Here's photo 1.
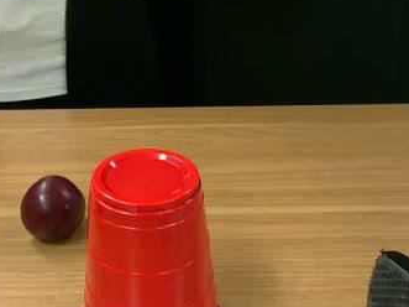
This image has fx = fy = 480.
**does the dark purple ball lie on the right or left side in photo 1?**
left

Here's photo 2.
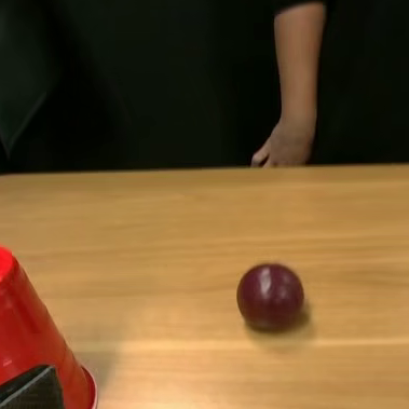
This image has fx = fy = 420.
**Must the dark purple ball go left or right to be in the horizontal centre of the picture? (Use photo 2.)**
left

